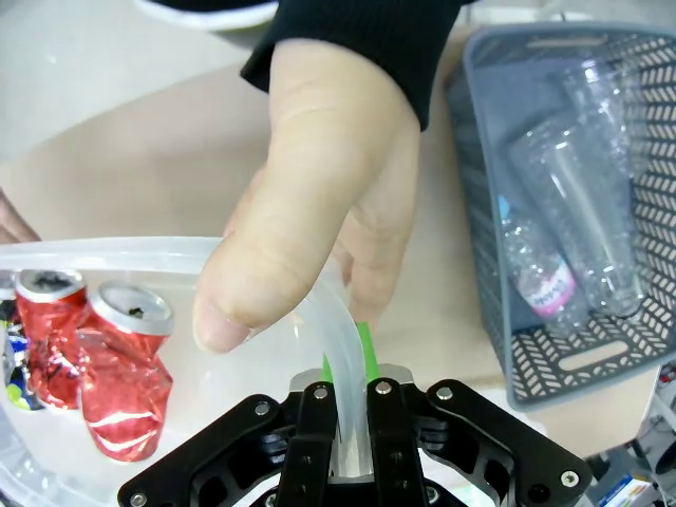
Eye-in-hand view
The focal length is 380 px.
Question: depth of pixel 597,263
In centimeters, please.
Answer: 35.1

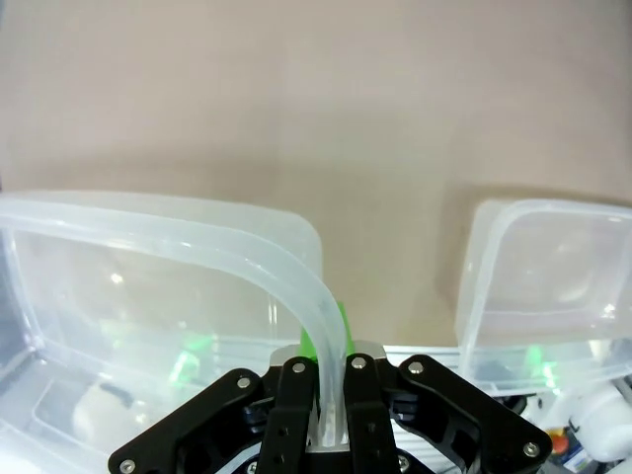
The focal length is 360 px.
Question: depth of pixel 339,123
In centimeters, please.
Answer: 33.5

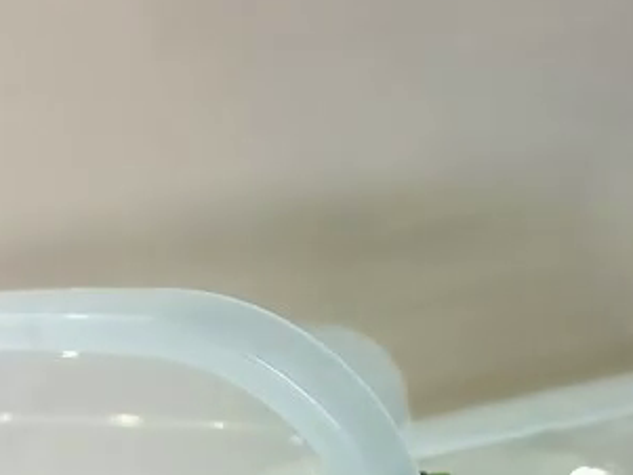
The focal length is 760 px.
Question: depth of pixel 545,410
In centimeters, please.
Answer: 35.8

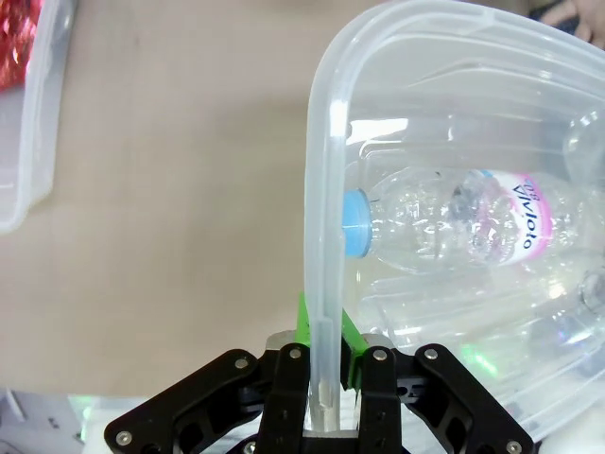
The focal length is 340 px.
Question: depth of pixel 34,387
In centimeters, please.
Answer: 35.5

